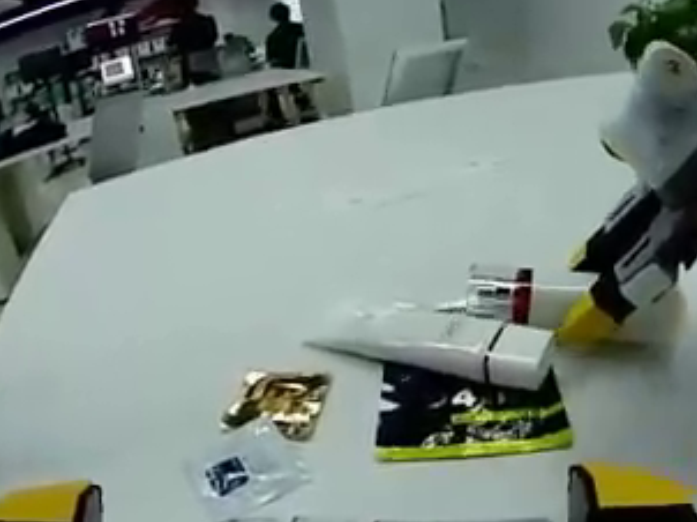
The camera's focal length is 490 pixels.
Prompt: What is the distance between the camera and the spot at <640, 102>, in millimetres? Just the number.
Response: 226

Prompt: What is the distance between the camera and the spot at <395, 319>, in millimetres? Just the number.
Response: 358

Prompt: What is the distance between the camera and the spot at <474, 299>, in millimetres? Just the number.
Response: 349

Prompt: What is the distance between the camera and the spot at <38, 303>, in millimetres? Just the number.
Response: 522

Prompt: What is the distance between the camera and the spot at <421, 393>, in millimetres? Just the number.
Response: 313

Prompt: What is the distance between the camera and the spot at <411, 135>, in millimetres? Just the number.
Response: 930

